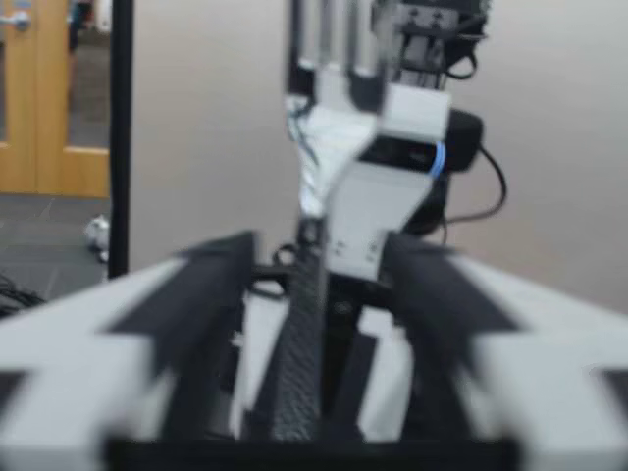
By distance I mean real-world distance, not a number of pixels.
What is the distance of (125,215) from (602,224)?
596 millimetres

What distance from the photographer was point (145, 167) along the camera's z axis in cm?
74.1

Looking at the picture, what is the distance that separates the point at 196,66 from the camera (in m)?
0.719

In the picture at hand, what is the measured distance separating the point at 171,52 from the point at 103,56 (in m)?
3.614

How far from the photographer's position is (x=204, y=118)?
73.7 centimetres

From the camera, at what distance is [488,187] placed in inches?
32.22

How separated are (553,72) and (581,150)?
0.104 metres

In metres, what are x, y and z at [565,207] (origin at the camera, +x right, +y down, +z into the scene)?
(0.326, -0.047, 0.800)

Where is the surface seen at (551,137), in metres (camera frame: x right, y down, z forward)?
(0.299, -0.133, 0.778)

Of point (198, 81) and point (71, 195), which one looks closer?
point (198, 81)

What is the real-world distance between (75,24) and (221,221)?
3252mm

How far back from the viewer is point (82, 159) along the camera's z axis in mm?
3655

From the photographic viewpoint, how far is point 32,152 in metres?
3.565

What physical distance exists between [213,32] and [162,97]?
3.70 inches

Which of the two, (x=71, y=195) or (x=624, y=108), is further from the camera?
(x=71, y=195)

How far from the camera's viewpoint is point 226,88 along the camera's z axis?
2.393 feet

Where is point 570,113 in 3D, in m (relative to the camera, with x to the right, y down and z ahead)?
(0.319, -0.161, 0.767)

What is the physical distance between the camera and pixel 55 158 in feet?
11.845

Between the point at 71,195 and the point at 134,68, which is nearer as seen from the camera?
the point at 134,68

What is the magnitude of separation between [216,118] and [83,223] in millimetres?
2751

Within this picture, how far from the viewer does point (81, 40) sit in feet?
12.358
